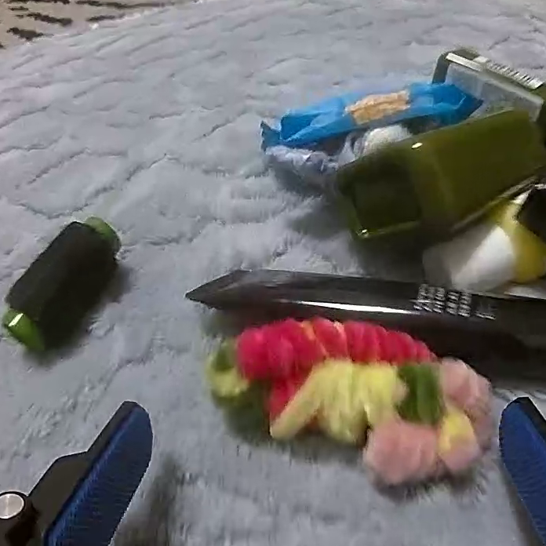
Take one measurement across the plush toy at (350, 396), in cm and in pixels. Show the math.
True size: about 3.1 cm
Edges: (333, 438), (380, 326)
Apparent size = sqrt((380 - 333)^2 + (438 - 326)^2) = 121 px
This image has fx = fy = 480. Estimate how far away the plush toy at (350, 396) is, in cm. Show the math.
Distance = focal length * true size / apparent size = 480 * 3.1 / 121 = 12.3 cm
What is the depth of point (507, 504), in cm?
10.7
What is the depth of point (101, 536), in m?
0.077
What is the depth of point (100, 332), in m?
0.156
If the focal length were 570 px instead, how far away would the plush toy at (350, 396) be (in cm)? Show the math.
Distance = focal length * true size / apparent size = 570 * 3.1 / 121 = 14.6 cm
